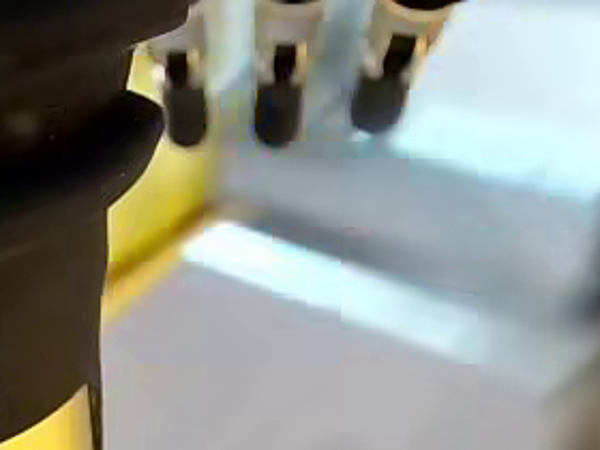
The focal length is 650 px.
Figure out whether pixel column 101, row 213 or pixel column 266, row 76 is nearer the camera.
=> pixel column 101, row 213
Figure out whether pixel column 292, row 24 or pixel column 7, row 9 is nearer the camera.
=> pixel column 7, row 9
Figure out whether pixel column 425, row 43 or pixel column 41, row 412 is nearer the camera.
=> pixel column 41, row 412
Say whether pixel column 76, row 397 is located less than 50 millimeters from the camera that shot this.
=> no
